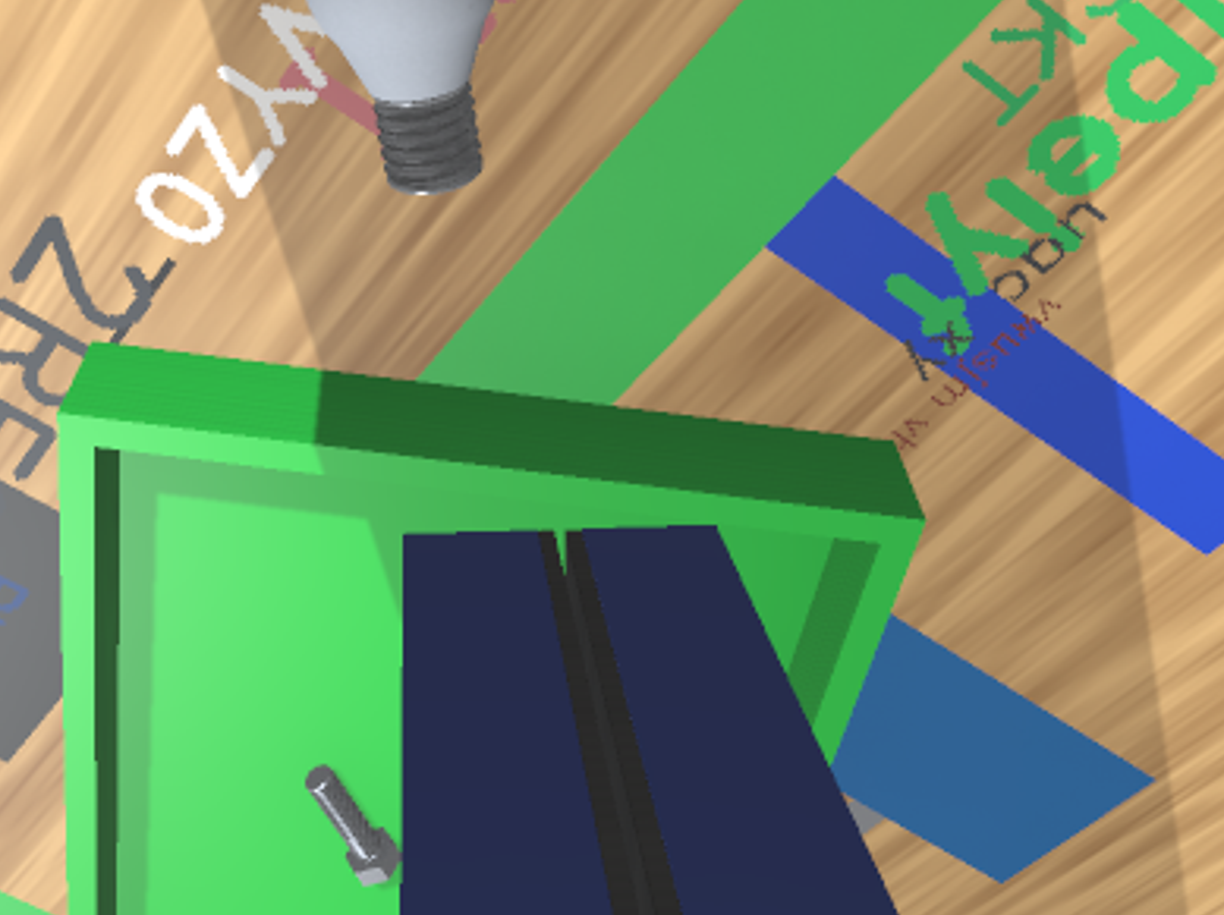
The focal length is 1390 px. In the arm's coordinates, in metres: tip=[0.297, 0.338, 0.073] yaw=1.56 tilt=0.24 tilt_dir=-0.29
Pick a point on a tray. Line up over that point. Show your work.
Tray: at (300, 649)
Spot straight below the gripper: (533, 72)
Error right in the image ≈ -0.042 m
Error up in the image ≈ -0.110 m
Image right, in the arm's axes = (cos(yaw), sin(yaw)) = (cos(1.56), sin(1.56)) = (0.011, 1.000)
Image up, in the arm's axes = (-sin(yaw), cos(yaw)) = (-1.000, 0.011)
Move = error right × image right + error up × image up = -0.042 × (0.011, 1.000) + (-0.110) × (-1.000, 0.011) = (0.110, -0.043) m
Goal = tip + move = (0.297, 0.338) + (0.110, -0.043) = (0.407, 0.295) m
Length of the move = √(0.110² + (-0.043)²) = 0.118 m
Lined up before the move (within 0.02 m)? 0.118 ≥ 0.02, so no
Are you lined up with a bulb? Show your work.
Bulb: at (407, 7)
Spot straight below the gripper: (533, 72)
Error right in the image ≈ -0.016 m
Error up in the image ≈ 0.018 m
Image right, in the arm's axes = (cos(yaw), sin(yaw)) = (cos(1.56), sin(1.56)) = (0.011, 1.000)
Image up, in the arm's axes = (-sin(yaw), cos(yaw)) = (-1.000, 0.011)
Move = error right × image right + error up × image up = -0.016 × (0.011, 1.000) + 0.018 × (-1.000, 0.011) = (-0.018, -0.016) m
Goal = tip + move = (0.297, 0.338) + (-0.018, -0.016) = (0.279, 0.322) m
Length of the move = √((-0.018)² + (-0.016)²) = 0.024 m
Lined up (within 0.02 m)? 0.024 ≥ 0.02, so no
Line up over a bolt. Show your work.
Bolt: at (353, 828)
Spot straight below the gripper: (533, 72)
Error right in the image ≈ -0.033 m
Error up in the image ≈ -0.151 m
Image right, in the arm's axes = (cos(yaw), sin(yaw)) = (cos(1.56), sin(1.56)) = (0.011, 1.000)
Image up, in the arm's axes = (-sin(yaw), cos(yaw)) = (-1.000, 0.011)
Move = error right × image right + error up × image up = -0.033 × (0.011, 1.000) + (-0.151) × (-1.000, 0.011) = (0.151, -0.035) m
Goal = tip + move = (0.297, 0.338) + (0.151, -0.035) = (0.448, 0.303) m
Length of the move = √(0.151² + (-0.035)²) = 0.155 m
Lined up before the move (within 0.02 m)? 0.155 ≥ 0.02, so no
